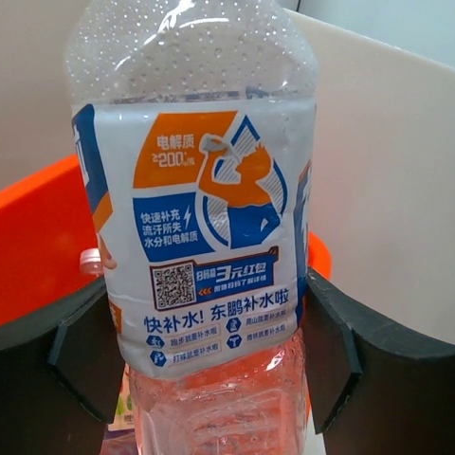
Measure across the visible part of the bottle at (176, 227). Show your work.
Actual size: about 5.9 cm
Endpoints: (95, 227), (306, 227)
Apparent size = 306 - 95 = 211 px
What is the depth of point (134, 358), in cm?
10.6
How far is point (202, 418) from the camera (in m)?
0.12
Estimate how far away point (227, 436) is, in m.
0.12
